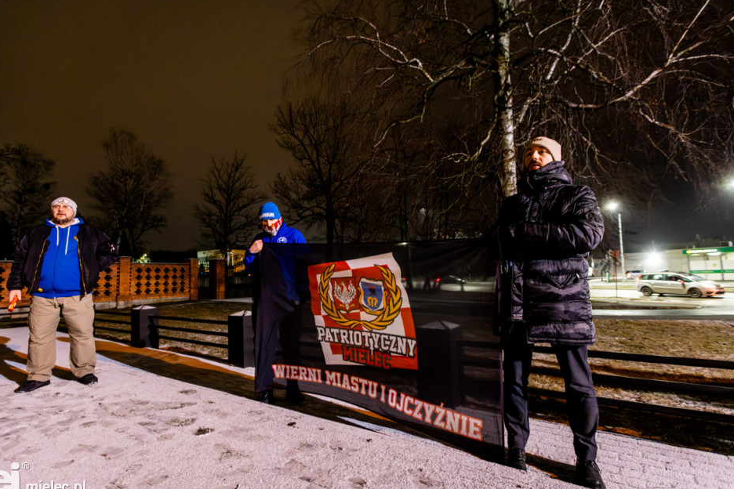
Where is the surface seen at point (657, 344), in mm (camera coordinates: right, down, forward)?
(5963, 2063, 7863)

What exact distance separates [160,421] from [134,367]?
263 centimetres

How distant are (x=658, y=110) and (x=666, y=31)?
1073mm

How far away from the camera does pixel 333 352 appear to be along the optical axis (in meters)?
3.33

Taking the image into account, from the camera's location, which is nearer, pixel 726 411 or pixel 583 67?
pixel 726 411

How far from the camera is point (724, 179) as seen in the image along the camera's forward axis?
548 centimetres

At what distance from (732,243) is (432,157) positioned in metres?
59.9

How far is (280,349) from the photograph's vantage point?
3.67 metres

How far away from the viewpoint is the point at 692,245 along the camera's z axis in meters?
57.5

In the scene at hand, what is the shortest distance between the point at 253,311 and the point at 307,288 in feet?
2.31

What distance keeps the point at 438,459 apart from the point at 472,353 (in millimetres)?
764

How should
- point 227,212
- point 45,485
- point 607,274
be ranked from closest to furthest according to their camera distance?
point 45,485 → point 227,212 → point 607,274

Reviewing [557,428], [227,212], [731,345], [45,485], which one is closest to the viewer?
[45,485]

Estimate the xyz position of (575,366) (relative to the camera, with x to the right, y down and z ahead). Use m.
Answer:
(1.29, 0.76, 2.36)

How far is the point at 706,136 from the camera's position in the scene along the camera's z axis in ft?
18.4

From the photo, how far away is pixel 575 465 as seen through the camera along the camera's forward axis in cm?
240

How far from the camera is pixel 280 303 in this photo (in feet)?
12.1

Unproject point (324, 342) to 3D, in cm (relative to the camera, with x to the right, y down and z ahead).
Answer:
(-40, 90, 339)

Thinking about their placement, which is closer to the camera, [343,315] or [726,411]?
[343,315]

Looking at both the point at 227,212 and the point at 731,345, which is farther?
the point at 227,212

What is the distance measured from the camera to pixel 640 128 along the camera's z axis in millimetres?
5986

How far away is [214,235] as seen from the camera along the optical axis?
1187 inches

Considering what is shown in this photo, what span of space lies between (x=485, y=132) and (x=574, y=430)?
5.26 meters
